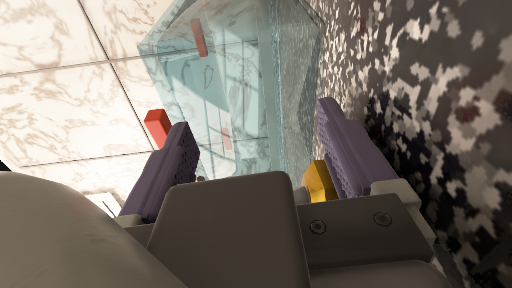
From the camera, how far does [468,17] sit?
6.2 centimetres

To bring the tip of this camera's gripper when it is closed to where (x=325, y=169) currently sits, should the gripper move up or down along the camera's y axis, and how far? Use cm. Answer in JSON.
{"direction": "down", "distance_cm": 2.7}

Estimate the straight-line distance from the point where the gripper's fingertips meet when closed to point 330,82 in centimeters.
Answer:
7.5

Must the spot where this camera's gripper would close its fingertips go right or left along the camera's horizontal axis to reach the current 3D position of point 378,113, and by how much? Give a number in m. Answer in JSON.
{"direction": "right", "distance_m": 0.061}

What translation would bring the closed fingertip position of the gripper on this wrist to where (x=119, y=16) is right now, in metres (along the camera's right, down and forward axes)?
(-0.551, -0.504, 0.783)

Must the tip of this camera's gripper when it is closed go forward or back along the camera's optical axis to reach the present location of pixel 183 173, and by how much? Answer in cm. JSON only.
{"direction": "back", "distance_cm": 2.3}

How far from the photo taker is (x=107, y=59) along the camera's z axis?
3.390 feet

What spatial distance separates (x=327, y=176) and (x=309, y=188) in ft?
0.041

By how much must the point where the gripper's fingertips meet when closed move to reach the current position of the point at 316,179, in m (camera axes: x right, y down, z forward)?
(0.036, 0.032, -0.022)

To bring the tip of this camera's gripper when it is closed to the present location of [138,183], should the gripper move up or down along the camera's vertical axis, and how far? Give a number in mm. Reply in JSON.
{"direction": "down", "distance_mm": 30}

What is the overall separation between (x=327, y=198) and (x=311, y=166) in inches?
1.00

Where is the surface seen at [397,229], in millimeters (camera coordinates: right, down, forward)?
(37, 23, 62)

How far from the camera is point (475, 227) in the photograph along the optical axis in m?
0.067

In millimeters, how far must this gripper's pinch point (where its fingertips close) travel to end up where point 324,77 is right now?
85

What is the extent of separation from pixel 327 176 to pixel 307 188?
0.014 m

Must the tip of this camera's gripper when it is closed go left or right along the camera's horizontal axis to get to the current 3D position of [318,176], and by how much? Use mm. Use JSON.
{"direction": "right", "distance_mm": 37}

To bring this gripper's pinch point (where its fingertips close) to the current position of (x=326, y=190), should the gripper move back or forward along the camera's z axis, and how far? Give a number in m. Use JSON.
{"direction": "back", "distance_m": 0.031}

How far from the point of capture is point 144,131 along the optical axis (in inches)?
50.20

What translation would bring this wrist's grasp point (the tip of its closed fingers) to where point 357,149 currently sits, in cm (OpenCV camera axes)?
(4.5, 1.4, -5.7)

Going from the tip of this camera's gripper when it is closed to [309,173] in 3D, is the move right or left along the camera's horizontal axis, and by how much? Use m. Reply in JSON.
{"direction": "right", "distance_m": 0.034}
